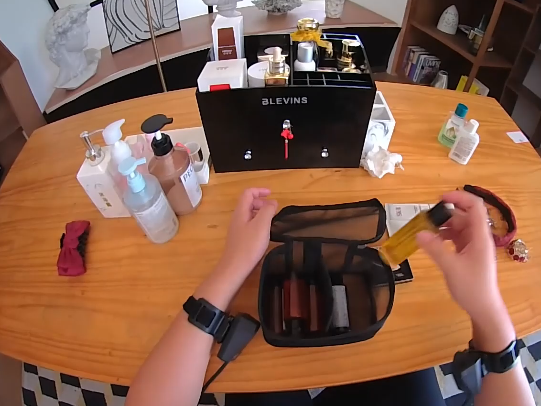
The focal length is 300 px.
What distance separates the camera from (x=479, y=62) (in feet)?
4.834

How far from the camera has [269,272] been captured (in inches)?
16.82

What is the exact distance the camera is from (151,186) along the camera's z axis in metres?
0.446

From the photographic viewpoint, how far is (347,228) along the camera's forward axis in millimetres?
418

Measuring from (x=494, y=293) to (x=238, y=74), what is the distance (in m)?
0.474

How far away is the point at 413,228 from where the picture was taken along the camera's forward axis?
303mm

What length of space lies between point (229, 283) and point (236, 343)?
0.081m

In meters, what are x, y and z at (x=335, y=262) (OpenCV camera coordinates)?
(0.092, 0.086, 0.408)

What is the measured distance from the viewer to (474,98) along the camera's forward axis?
0.800 m

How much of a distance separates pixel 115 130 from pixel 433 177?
0.629 m

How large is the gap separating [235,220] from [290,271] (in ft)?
0.351

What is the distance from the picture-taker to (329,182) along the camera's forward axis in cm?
57.2

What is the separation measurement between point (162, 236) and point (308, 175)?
306 millimetres

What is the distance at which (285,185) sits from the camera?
1.877ft

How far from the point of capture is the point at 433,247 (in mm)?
266

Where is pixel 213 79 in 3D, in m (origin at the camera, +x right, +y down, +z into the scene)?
(-0.100, -0.201, 0.449)

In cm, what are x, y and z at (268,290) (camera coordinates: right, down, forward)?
(-0.6, 12.7, 42.2)

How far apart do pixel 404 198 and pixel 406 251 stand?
24.5 centimetres
